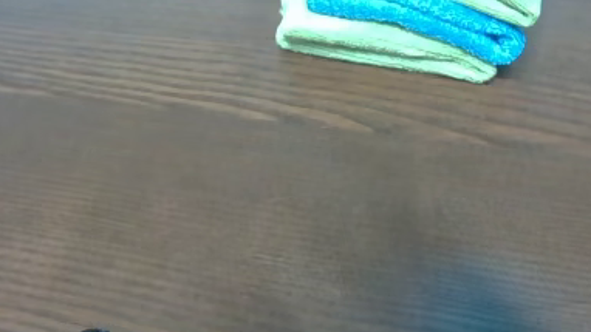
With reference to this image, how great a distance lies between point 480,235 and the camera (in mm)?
256

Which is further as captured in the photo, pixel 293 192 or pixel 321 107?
pixel 321 107

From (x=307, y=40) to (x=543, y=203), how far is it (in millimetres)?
190

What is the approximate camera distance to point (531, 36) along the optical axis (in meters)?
0.375

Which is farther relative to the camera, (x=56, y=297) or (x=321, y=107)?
(x=321, y=107)

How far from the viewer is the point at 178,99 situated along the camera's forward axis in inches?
13.76

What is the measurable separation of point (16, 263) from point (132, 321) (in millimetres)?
76

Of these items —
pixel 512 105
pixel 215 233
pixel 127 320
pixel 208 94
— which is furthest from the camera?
pixel 208 94

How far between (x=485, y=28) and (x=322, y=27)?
0.345 feet

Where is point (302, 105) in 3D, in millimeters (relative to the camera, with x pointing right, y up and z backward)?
(5, 40, -336)

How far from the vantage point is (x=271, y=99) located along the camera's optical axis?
0.343m

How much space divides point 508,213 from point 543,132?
7.5 centimetres

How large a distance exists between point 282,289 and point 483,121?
171 mm

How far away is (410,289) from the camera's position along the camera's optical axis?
23.8 cm

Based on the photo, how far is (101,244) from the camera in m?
0.271

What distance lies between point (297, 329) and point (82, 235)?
0.129m

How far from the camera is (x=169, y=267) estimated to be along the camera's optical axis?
0.258 meters

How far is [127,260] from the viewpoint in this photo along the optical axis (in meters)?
0.264

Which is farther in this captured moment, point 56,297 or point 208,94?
point 208,94

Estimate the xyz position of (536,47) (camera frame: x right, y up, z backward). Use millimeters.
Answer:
(182, 90, -366)

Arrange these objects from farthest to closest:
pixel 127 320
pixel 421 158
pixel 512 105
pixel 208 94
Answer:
pixel 208 94, pixel 512 105, pixel 421 158, pixel 127 320

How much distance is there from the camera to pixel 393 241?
258 millimetres

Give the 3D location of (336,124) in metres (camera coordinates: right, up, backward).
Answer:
(0.027, 0.027, -0.322)
